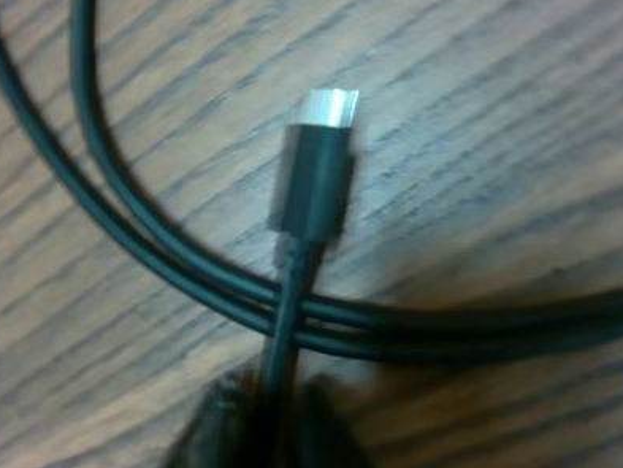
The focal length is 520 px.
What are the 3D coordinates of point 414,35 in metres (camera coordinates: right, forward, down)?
(0.021, 0.103, -0.040)

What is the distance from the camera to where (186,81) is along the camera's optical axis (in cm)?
11.1

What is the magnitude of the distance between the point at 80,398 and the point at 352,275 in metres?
0.066

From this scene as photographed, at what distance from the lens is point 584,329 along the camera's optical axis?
3.59 inches

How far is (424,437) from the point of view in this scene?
98mm

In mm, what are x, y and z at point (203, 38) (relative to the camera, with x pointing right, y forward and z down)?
(-24, 111, -43)

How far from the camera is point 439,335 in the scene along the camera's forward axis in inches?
3.75

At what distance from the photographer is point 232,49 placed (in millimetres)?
109

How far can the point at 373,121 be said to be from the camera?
4.06 inches

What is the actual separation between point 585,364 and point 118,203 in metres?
0.098

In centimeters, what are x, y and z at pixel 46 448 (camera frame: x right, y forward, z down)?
(-5.9, 11.1, 4.7)

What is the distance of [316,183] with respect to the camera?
0.092 meters

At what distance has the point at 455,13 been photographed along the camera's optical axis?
0.102 metres

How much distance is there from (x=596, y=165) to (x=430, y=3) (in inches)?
1.74

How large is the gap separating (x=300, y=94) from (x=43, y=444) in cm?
9.5

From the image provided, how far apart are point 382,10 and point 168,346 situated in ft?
0.271

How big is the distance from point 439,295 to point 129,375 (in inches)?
2.62

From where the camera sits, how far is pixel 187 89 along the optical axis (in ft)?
0.363
